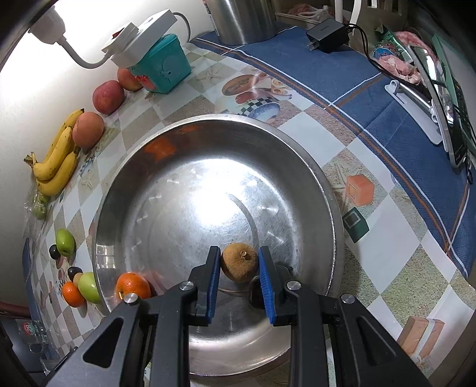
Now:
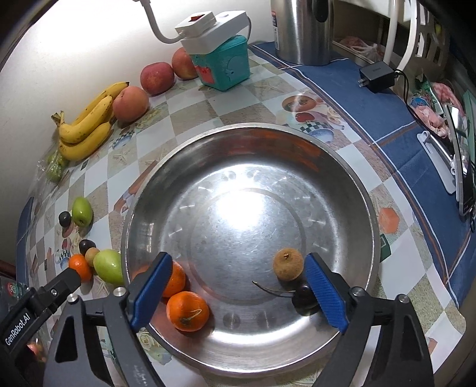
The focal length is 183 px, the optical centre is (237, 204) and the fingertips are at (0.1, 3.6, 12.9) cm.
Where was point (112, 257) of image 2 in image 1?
[91, 279]
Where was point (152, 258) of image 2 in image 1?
[120, 274]
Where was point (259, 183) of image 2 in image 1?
[203, 179]
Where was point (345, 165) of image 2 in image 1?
[287, 138]
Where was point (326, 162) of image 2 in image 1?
[266, 140]
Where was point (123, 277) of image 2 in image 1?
[100, 296]
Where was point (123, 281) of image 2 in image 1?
[103, 299]
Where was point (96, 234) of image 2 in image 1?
[80, 259]
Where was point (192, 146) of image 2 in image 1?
[133, 159]
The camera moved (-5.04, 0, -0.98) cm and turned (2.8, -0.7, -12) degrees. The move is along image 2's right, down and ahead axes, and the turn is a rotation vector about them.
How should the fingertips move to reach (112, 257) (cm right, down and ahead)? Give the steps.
In image 1: (91, 279)
Lens distortion: too large to triangulate
Depth ≈ 15.5 cm
Right of the camera ≈ -13.2 cm
Down from the camera ≈ 5.6 cm
Offset = (right, down, depth) - fingertips = (-13.2, 5.6, 15.5) - (0.1, 3.6, 12.9) = (-13.3, 2.0, 2.6) cm
If I closed now, would that point be between the fingertips? no
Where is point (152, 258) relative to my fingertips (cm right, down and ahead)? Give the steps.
In image 1: (120, 274)
Lens distortion: too large to triangulate
Depth ≈ 16.9 cm
Right of the camera ≈ -8.7 cm
Down from the camera ≈ 5.6 cm
Offset = (right, down, depth) - fingertips = (-8.7, 5.6, 16.9) - (0.1, 3.6, 12.9) = (-8.8, 2.0, 4.0) cm
If I closed now, would that point be between the fingertips? no
